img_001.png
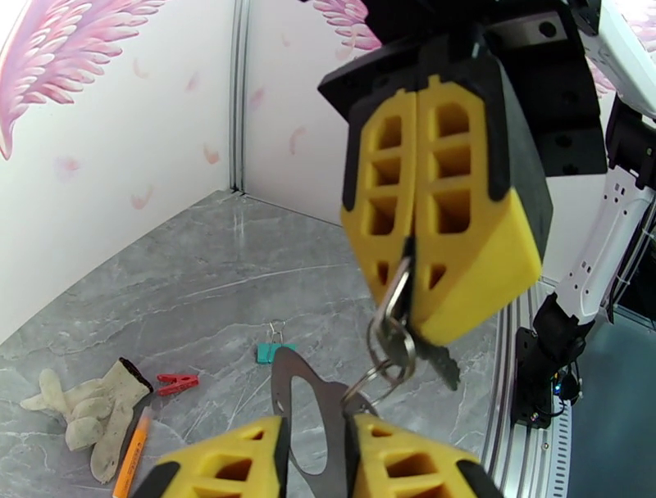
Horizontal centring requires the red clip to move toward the right.
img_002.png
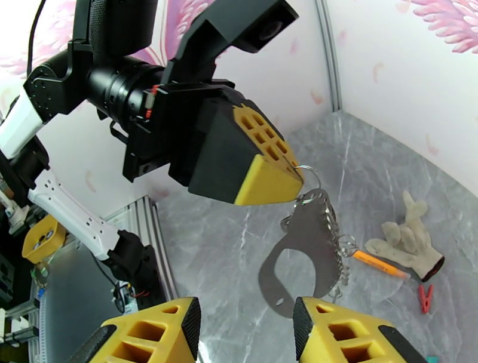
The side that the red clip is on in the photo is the right.
